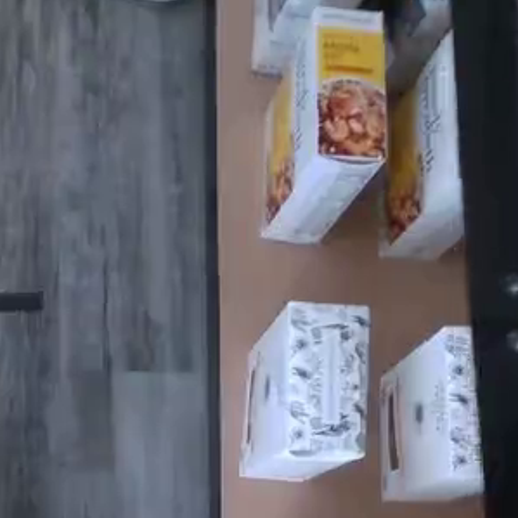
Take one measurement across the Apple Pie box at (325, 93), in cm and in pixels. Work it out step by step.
True span ≈ 20.9 cm
Opposite edges: (322, 237), (327, 8)
Apparent span = √((327 - 322)² + (237 - 8)²) = 229 px
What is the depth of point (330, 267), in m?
1.02
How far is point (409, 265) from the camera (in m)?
1.03
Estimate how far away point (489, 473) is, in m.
0.38
